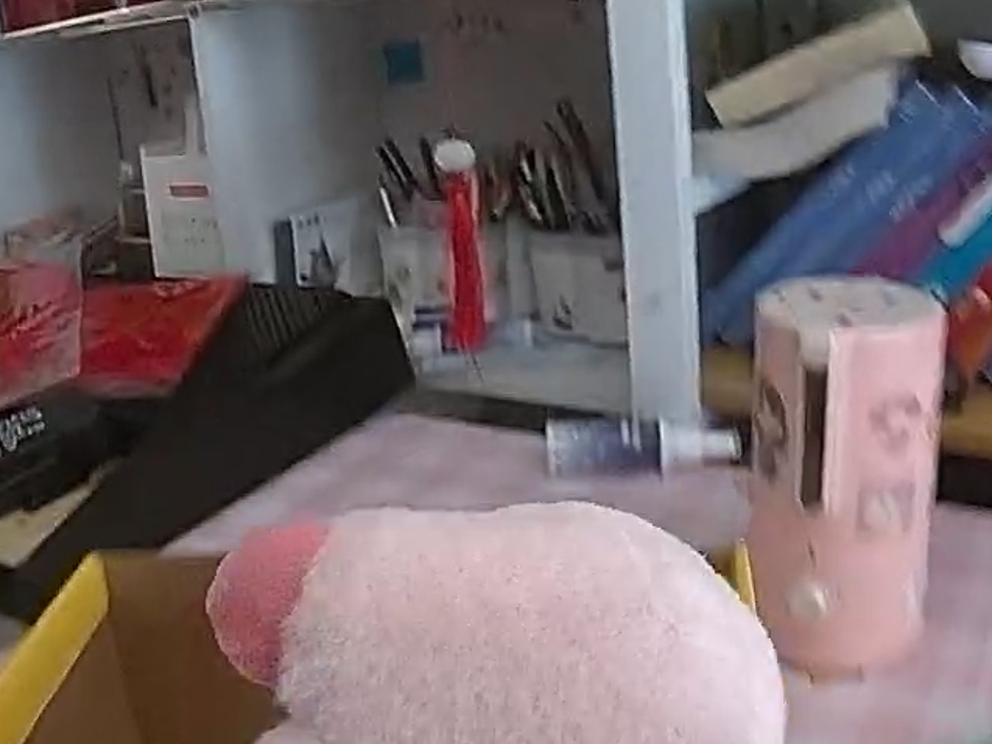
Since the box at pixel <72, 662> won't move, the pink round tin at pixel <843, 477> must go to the left in the image to meet it.
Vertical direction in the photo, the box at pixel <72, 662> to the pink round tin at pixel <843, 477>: up.
